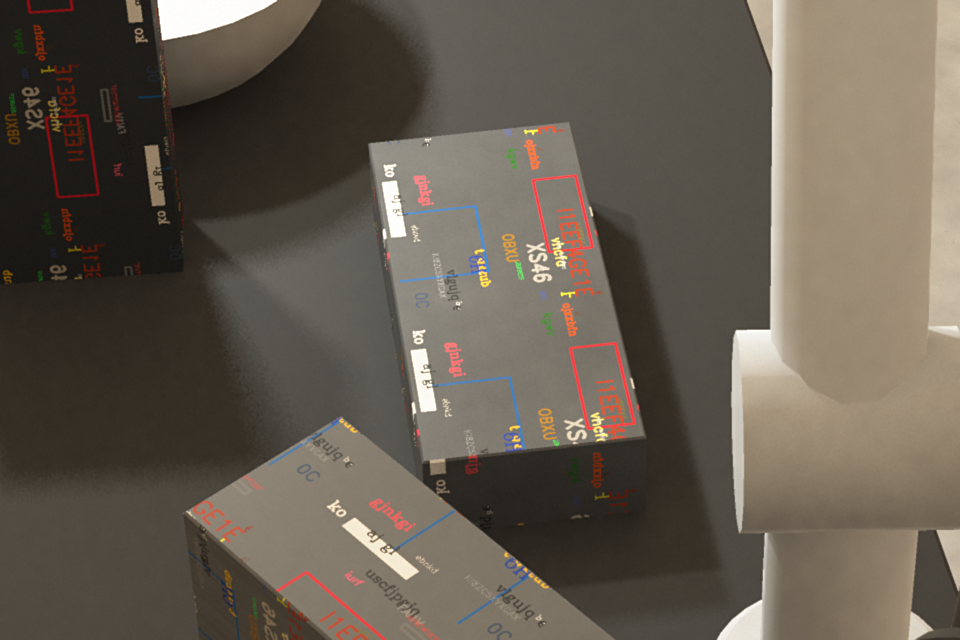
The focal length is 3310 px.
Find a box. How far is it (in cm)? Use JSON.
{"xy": [506, 327], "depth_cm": 129.1}
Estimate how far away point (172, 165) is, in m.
1.354
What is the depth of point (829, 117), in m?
1.018
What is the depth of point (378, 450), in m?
1.011
